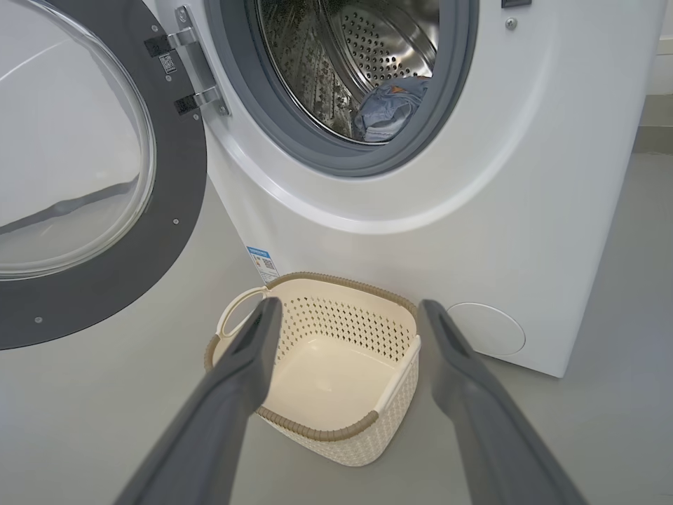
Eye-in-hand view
<question>What depth would a depth sensor at the camera report for the drum at [367, 48]? Roughly is fine.</question>
<answer>Somewhere near 620 millimetres.</answer>
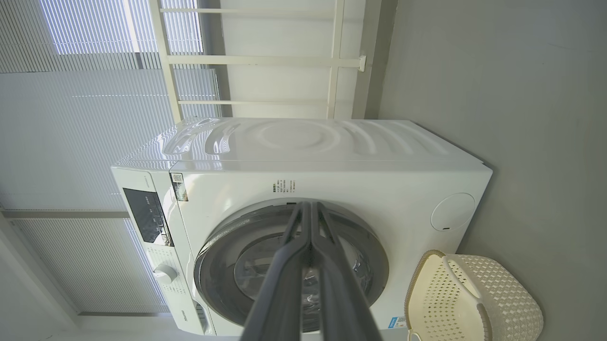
<question>What depth would a depth sensor at the camera report for the spot at [445, 251]? Roughly is fine.</question>
<answer>Somewhere near 567 millimetres.</answer>
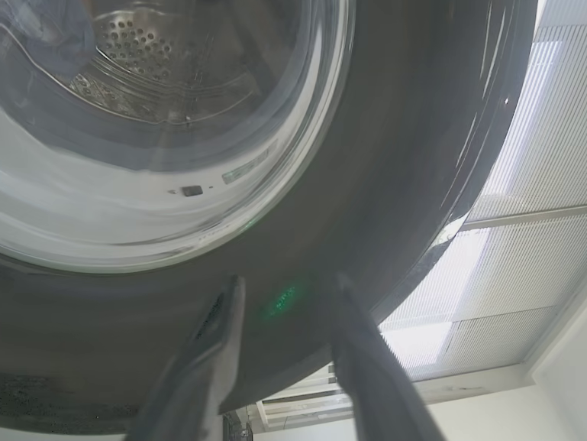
<question>What depth would a depth sensor at the camera report for the spot at [579, 266]? Roughly is fine.</question>
<answer>Somewhere near 1515 millimetres.</answer>
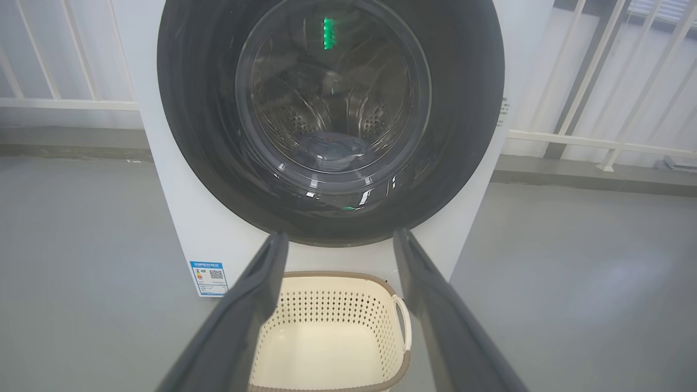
<question>What depth would a depth sensor at the camera report for the spot at [336, 261]? Roughly is fine.</question>
<answer>Somewhere near 542 millimetres.</answer>
